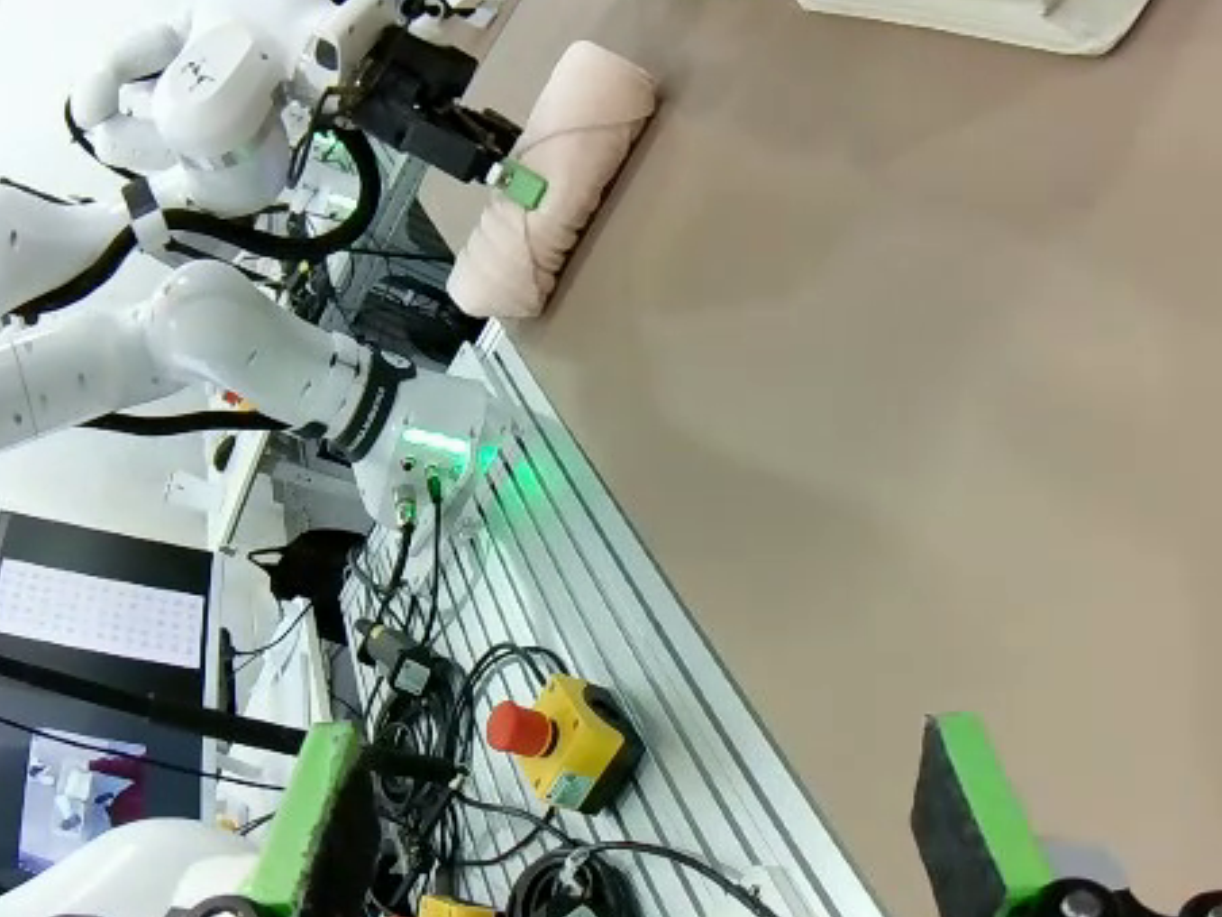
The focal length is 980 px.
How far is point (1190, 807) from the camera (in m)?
0.262
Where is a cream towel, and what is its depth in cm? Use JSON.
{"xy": [560, 174], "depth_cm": 67.5}
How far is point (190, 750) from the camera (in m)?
1.131
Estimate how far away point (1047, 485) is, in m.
0.344
